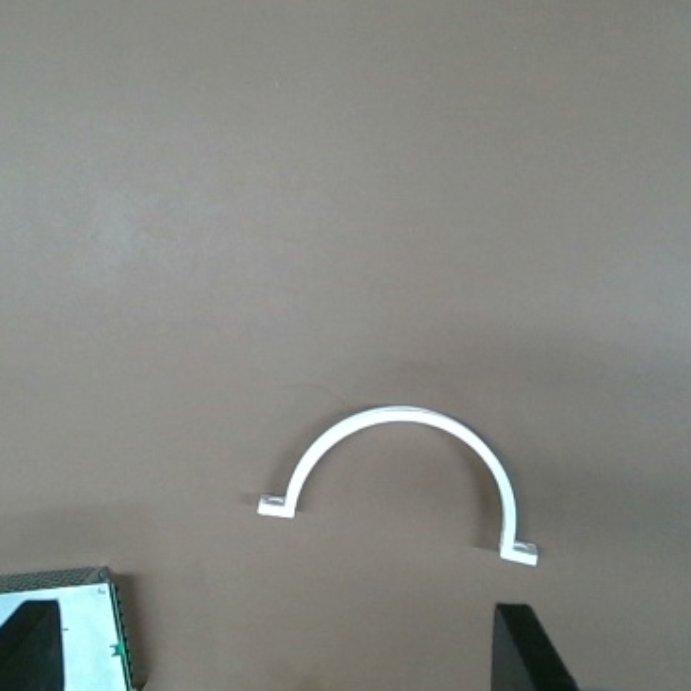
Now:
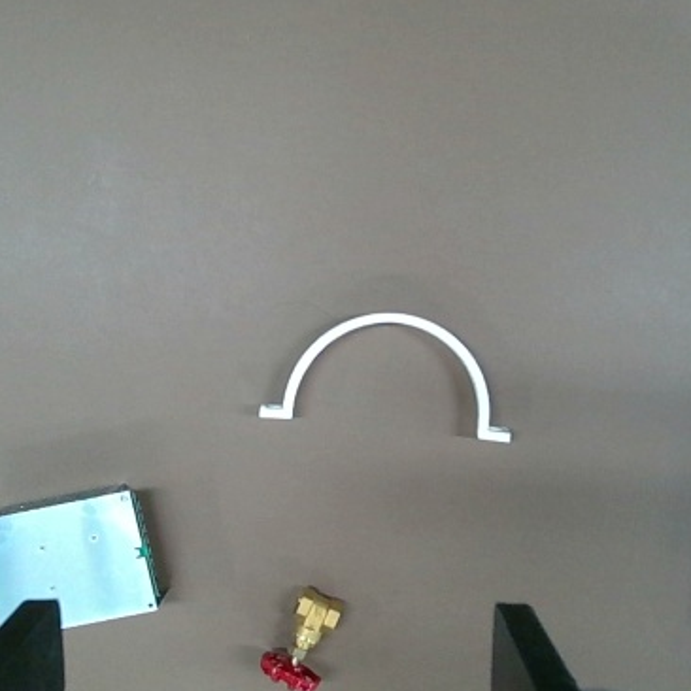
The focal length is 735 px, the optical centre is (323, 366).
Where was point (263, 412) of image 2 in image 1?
[262, 505]
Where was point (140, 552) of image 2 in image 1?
[115, 649]
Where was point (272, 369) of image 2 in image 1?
[277, 457]
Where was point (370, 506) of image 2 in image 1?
[374, 616]
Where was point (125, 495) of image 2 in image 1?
[103, 587]
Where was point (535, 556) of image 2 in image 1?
hidden
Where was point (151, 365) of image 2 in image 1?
[144, 441]
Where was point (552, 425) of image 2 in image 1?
[585, 545]
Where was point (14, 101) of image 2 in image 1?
[12, 138]
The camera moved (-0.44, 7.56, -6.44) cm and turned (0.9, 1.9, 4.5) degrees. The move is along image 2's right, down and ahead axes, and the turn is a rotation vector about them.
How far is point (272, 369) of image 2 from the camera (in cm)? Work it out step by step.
In image 1: (277, 457)
Lens distortion: small
Corrected for the turn = (277, 457) rotated by (-0.9, -1.9, -4.5) degrees = (260, 473)
Parallax in y = 473 - 369 = 104 px
Pixels from centre = 473 - 366 = 107 px
Depth = (focal length · move down - pixels from centre · move ahead) / parallax = (735 · 7.56 - 107 · (-6.44)) / 104 = (5556.6 - (-689.08)) / 104 = 6245.68 / 104 = 60.1 cm
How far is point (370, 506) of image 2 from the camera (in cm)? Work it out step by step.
In image 1: (374, 616)
Lens distortion: small
Corrected for the turn = (374, 616) rotated by (-0.9, -1.9, -4.5) degrees = (370, 625)
Parallax in y = 625 - 506 = 119 px
Pixels from centre = 625 - 366 = 259 px
Depth = (focal length · move down - pixels from centre · move ahead) / parallax = (735 · 7.56 - 259 · (-6.44)) / 119 = (5556.6 - (-1667.96)) / 119 = 7224.56 / 119 = 60.7 cm
